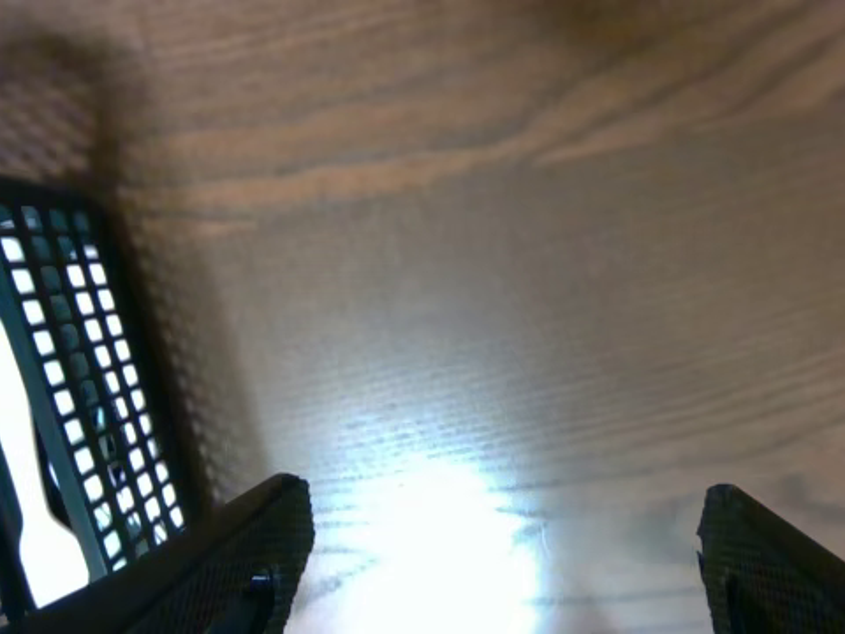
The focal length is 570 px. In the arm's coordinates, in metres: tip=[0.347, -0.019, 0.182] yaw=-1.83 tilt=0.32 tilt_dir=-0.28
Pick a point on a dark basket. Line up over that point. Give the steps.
Dark basket: pixel (122, 492)
Going straight down, the gripper lands at: (501, 344)
Offset right in the picture ≈ -0.162 m
Offset up in the picture ≈ -0.056 m
Picture right, in the arm's axes = (cos(yaw), sin(yaw)) = (cos(-1.83), sin(-1.83)) = (-0.256, -0.967)
Picture up, in the arm's axes = (-sin(yaw), cos(yaw)) = (0.967, -0.256)
Move = offset right * picture right + offset up * picture up = -0.162 * (-0.256, -0.967) + (-0.056) * (0.967, -0.256) = (-0.013, 0.171) m
Target = tip + move = (0.347, -0.019) + (-0.013, 0.171) = (0.334, 0.152) m
Length of the move = sqrt((-0.013)^2 + 0.171^2) = 0.171 m
Already lined up (within 0.02 m)? 0.171 >= 0.02, so no
